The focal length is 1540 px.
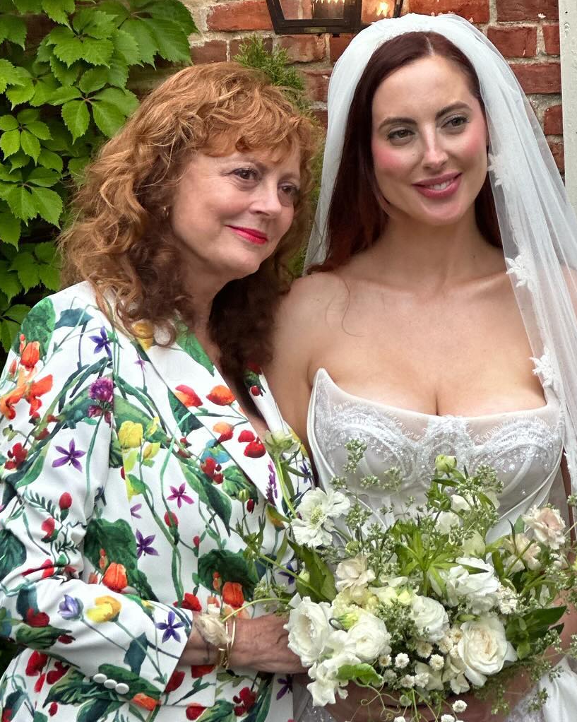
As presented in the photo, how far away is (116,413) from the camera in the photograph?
89.9 inches

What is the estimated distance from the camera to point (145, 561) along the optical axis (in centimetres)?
227

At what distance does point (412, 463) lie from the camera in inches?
98.3

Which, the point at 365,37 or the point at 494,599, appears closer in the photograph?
the point at 494,599

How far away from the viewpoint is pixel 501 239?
2.67m

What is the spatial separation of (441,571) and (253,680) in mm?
400

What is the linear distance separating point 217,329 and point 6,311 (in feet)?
3.34

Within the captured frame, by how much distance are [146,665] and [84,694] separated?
14 cm

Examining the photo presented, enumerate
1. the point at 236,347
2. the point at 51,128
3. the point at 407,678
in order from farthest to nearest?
the point at 51,128 → the point at 236,347 → the point at 407,678

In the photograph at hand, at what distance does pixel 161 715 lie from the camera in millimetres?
2287

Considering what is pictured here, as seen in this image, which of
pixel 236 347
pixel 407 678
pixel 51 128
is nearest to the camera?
pixel 407 678

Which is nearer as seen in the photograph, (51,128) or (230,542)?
(230,542)

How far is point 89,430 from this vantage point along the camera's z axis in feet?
7.27

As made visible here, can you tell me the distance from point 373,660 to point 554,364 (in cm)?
66

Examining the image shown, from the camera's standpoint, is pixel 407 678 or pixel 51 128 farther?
pixel 51 128

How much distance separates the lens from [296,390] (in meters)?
2.65

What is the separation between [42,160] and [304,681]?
144 cm

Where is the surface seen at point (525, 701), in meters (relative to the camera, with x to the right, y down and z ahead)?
(0.37, 0.54, 2.44)

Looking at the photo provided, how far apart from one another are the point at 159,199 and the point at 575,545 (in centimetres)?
88

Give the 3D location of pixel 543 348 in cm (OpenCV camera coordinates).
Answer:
(42, -2, 255)

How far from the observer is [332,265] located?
9.08 ft

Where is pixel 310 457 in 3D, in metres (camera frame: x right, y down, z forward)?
(0.04, 0.16, 2.62)

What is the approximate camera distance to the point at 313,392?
2.62 metres
